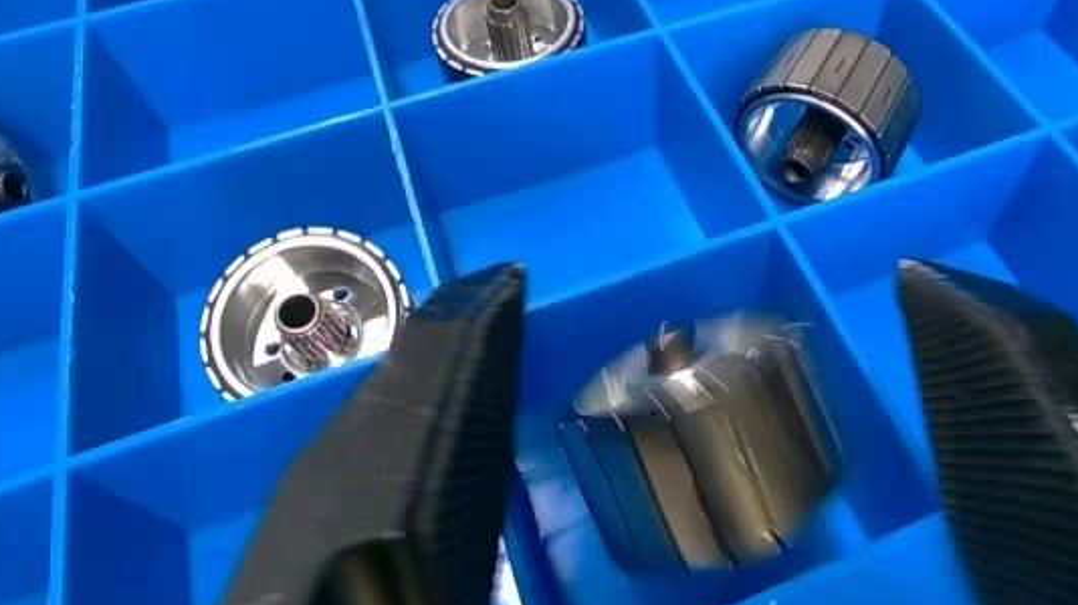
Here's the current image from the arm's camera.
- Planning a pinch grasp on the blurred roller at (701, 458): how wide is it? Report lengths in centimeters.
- 3.6 centimeters
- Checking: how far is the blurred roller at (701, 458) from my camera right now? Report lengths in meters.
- 0.100 meters
